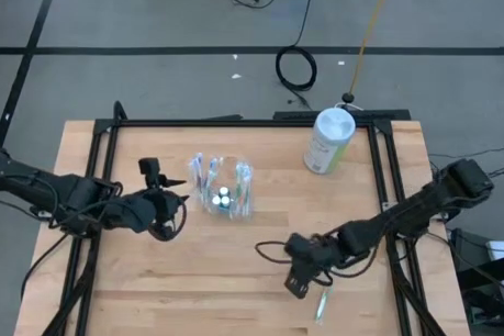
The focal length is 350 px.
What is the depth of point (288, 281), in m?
0.788
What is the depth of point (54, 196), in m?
0.635
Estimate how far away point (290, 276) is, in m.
0.801
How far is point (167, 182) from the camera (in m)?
0.745
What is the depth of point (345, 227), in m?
0.731
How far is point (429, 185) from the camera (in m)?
0.662
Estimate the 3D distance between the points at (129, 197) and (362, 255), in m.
0.490
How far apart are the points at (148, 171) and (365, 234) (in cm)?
46.1
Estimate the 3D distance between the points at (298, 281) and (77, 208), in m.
0.493
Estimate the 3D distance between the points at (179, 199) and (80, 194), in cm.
23.2
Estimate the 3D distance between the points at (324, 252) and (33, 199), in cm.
66.3
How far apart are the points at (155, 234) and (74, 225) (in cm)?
26.3
